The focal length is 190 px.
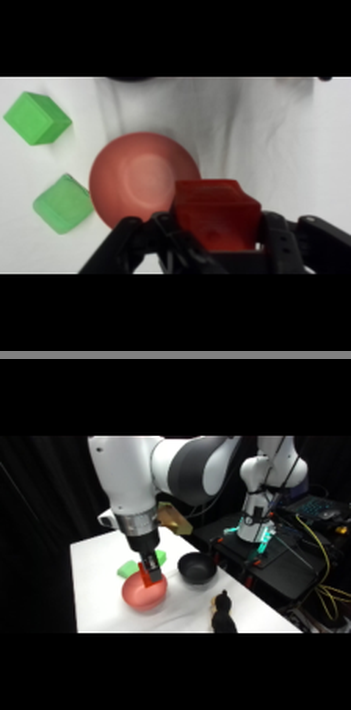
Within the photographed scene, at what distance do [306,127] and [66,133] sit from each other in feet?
1.33

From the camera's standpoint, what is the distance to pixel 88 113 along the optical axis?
1.055ft

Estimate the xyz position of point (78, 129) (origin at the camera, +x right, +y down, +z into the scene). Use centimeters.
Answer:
(-16.8, -8.5, 32.8)

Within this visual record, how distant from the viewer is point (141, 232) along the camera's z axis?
0.11 metres

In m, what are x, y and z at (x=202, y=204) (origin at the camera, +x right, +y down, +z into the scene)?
(0.016, 0.016, 0.116)

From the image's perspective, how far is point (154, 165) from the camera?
0.34 metres

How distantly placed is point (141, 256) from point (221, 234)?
50 mm

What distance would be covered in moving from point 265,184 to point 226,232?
0.830 ft

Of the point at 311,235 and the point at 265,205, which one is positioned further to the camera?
the point at 265,205

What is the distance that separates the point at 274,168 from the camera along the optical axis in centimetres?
32.9

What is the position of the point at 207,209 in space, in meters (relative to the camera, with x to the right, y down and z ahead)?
(0.019, 0.019, 0.115)

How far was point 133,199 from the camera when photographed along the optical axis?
1.146ft

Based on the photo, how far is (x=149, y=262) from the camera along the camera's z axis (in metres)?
0.39

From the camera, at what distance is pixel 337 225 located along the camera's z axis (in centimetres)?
34.9

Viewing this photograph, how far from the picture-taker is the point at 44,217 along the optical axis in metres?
0.33

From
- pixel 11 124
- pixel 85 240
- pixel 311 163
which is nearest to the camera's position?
pixel 11 124

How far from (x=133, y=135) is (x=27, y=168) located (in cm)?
23.1

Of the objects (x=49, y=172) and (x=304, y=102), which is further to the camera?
(x=49, y=172)

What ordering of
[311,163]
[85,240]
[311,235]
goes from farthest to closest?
[85,240] → [311,163] → [311,235]

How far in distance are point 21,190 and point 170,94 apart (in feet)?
1.08

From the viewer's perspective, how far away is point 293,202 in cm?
34.3

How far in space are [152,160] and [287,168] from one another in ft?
0.77

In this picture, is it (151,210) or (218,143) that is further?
(151,210)
